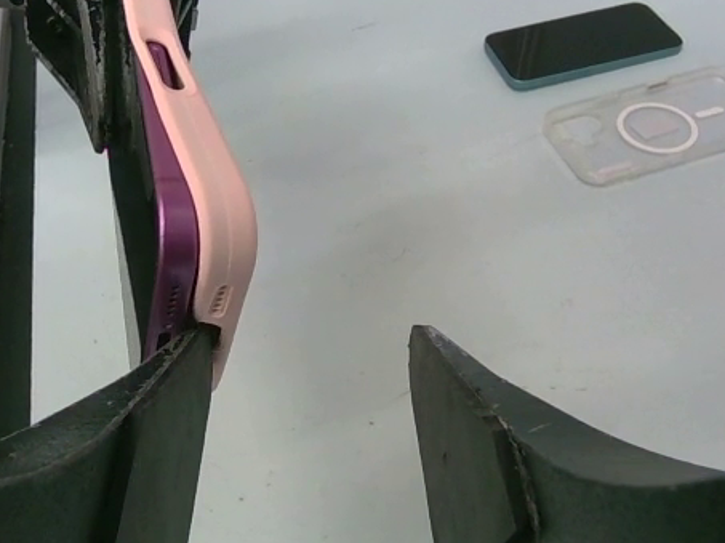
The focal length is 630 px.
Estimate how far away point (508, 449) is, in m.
0.08
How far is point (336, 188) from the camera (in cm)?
46.1
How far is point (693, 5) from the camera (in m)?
0.53
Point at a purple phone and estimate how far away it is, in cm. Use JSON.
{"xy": [165, 253], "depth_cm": 12.1}
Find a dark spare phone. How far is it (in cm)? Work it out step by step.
Position in the image: (584, 42)
Opposite edges: (493, 65), (670, 26)
Size in pixels = √((670 - 493)² + (65 - 26)²) = 181 px
True size ≈ 15.2 cm
Depth = focal length · true size / size in pixels = 630 · 15.2 / 181 = 52.9 cm
